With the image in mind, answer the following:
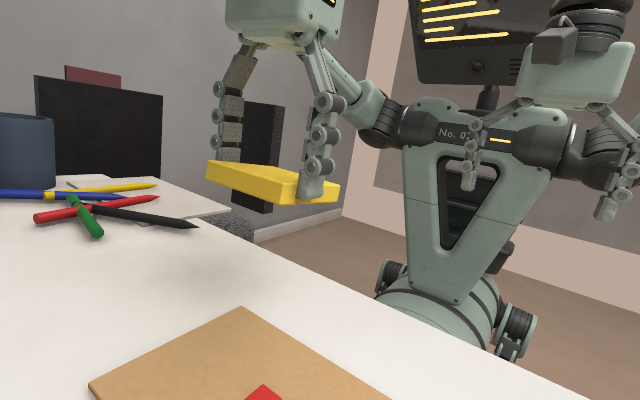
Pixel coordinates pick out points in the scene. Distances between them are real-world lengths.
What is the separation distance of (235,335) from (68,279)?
20.4 cm

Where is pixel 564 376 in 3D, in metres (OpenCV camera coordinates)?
(1.111, 0.802, 1.447)

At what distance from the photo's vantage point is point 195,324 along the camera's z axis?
0.993 feet

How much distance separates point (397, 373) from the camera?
0.28m

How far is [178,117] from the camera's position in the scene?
1.70 m

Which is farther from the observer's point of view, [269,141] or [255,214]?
[255,214]

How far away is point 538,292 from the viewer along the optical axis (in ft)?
7.53

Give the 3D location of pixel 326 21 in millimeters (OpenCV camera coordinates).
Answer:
(5, -131, 234)

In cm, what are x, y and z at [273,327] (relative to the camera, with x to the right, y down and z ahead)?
(-4.5, 12.3, 30.6)

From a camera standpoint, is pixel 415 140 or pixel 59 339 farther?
pixel 415 140

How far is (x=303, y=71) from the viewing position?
242.1 cm

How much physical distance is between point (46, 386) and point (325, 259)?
2.10 metres

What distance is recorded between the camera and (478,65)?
22.53 inches

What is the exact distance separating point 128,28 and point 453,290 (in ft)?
5.39

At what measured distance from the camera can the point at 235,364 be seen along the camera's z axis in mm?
255

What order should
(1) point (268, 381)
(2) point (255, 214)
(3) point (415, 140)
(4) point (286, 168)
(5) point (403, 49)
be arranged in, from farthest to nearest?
(5) point (403, 49), (4) point (286, 168), (2) point (255, 214), (3) point (415, 140), (1) point (268, 381)

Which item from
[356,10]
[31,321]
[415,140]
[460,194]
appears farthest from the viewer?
[356,10]

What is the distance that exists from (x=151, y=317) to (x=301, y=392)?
6.42 inches

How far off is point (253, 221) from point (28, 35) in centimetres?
155.6

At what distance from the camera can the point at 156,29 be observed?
58.96 inches

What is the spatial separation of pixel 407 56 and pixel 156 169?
4.71m

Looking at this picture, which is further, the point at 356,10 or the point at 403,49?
the point at 403,49

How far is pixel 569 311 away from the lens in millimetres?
2080
